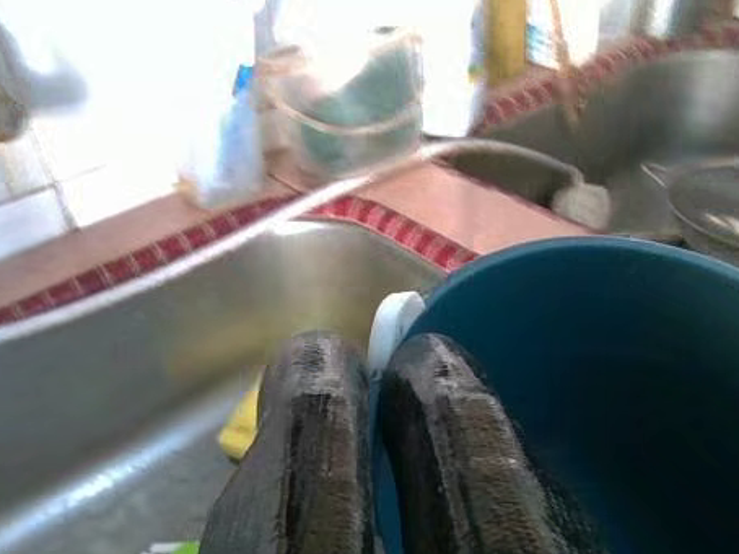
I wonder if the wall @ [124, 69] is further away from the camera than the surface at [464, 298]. yes
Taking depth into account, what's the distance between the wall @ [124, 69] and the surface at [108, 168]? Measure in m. I get 0.070 m.
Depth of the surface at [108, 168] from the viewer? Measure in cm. Close to 46.7 cm.
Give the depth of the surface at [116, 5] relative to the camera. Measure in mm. The depth is 429 mm.
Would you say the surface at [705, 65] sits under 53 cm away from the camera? no
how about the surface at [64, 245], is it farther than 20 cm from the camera yes
